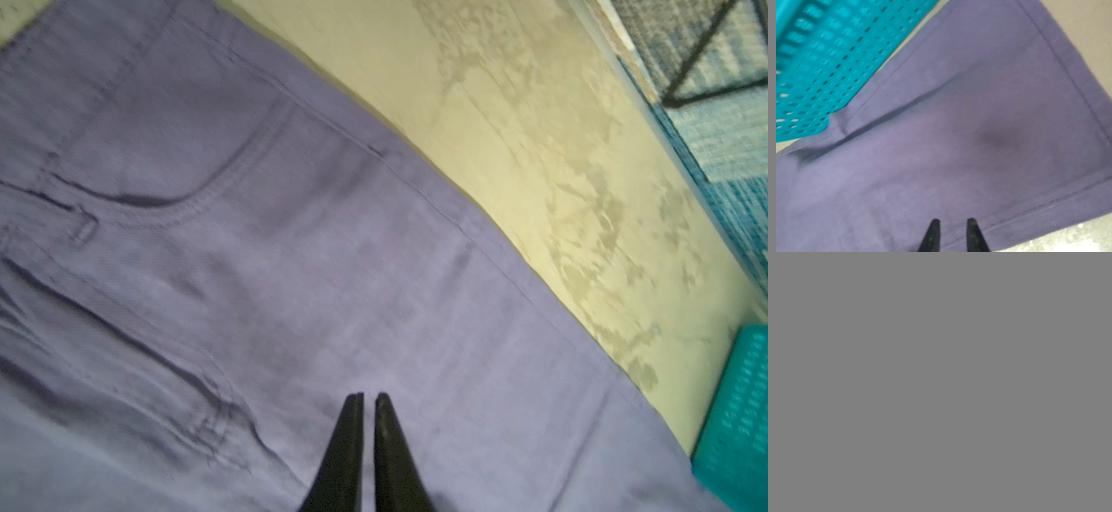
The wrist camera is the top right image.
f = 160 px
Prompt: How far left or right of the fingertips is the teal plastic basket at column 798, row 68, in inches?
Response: left 5

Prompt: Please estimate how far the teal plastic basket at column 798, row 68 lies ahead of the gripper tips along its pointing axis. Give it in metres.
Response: 0.07

